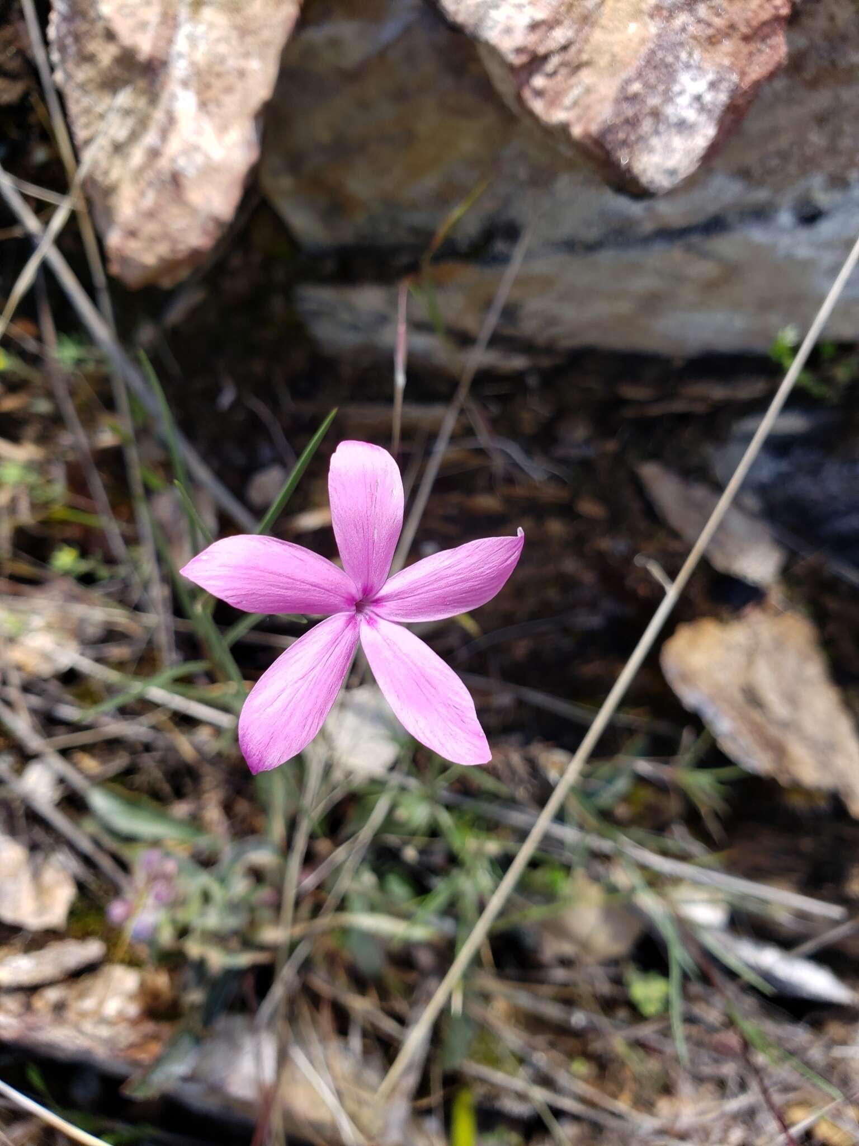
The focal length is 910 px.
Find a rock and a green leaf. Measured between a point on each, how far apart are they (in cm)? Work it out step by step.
Rock: pixel (731, 536), depth: about 15.1 cm
Green leaf: pixel (295, 475), depth: about 8.8 cm
Offset across the image: about 6.4 cm
Depth offset = 15.1 - 8.8 = 6.3 cm
Straight-line distance = sqrt(offset across the image^2 + depth offset^2) = sqrt(6.4^2 + 6.3^2) = 9.0 cm
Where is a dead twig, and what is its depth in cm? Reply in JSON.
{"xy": [459, 402], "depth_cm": 14.5}
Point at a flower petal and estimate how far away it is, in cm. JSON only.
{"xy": [270, 577], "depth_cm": 8.7}
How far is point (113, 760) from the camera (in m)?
0.152
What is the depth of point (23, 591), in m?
0.154
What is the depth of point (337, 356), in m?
0.152
